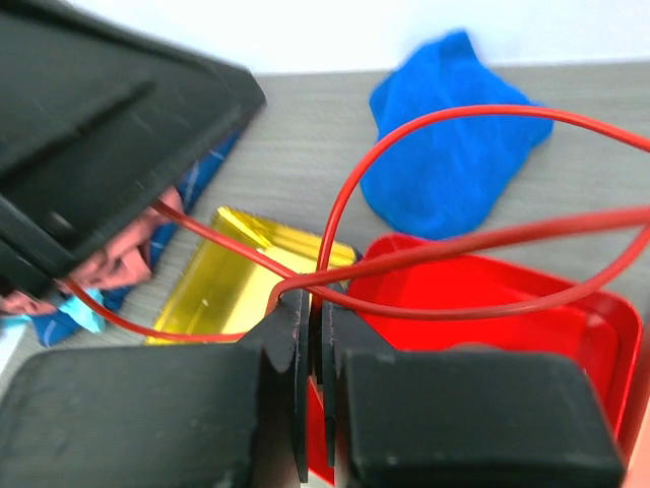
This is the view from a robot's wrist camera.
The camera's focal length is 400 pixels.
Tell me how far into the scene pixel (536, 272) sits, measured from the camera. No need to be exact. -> 265 millimeters
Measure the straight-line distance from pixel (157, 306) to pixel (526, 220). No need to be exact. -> 391 millimeters
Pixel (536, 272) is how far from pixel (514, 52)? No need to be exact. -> 249 millimeters
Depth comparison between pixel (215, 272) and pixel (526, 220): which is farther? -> pixel (215, 272)
